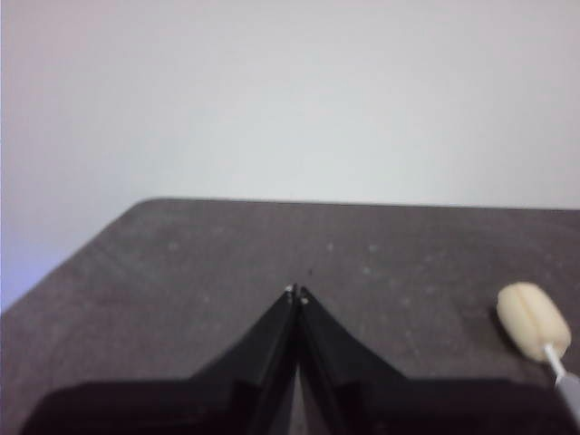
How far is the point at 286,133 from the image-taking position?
0.737 m

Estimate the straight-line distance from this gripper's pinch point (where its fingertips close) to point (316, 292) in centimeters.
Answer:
37.6

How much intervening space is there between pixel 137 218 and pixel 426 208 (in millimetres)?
520

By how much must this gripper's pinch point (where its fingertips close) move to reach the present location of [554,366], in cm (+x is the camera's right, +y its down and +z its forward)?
(22.7, 10.4, 23.1)

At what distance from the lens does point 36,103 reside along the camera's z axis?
739 mm

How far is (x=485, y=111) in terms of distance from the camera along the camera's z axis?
702 mm

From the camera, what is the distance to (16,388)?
0.355 metres

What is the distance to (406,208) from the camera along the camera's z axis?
76.8 centimetres

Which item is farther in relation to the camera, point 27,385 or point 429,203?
point 429,203

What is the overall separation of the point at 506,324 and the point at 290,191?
45.6 cm

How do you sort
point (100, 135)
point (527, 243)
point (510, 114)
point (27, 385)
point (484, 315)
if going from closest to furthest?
point (27, 385) < point (484, 315) < point (527, 243) < point (510, 114) < point (100, 135)

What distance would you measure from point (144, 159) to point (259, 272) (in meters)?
0.373

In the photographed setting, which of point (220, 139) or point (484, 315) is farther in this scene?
point (220, 139)

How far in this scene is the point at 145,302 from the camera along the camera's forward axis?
478 millimetres

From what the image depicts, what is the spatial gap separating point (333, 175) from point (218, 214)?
8.75 inches

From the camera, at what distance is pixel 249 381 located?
73 mm

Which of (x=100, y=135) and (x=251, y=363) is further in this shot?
(x=100, y=135)

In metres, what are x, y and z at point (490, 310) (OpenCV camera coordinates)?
(0.223, 0.106, 0.475)

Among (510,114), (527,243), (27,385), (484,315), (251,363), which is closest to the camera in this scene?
(251,363)

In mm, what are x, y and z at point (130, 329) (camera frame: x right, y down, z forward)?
(-173, 116, 431)

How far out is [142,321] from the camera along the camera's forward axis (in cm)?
44.5

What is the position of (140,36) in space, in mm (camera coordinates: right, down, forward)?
(-258, -301, 686)

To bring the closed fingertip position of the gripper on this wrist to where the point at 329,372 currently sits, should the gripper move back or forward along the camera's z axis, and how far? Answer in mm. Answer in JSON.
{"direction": "back", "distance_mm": 51}

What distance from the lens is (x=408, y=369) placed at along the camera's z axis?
38.5 cm

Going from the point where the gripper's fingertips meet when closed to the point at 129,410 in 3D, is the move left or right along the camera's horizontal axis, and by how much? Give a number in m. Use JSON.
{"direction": "left", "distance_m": 0.021}

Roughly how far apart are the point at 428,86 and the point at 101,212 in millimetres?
655

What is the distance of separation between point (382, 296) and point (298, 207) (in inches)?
12.20
